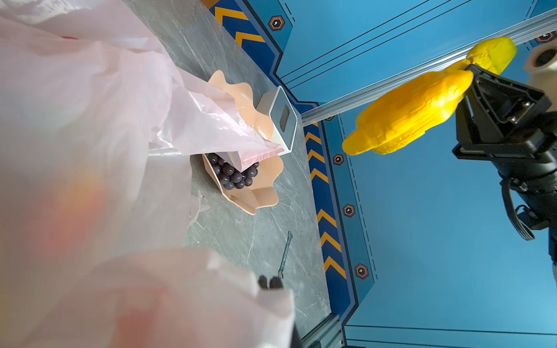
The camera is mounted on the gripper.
<question>Is the spot at pixel (183,41) farther from the camera than the spot at pixel (342,183), or is it the other way around?</question>
<answer>The spot at pixel (342,183).</answer>
<question>Find the depth of the spot at pixel (526,290). Use m.</question>
<answer>0.601 meters.</answer>
<question>How much distance separates the camera from the spot at pixel (465,91), in m?</question>
<answer>0.252 meters.</answer>
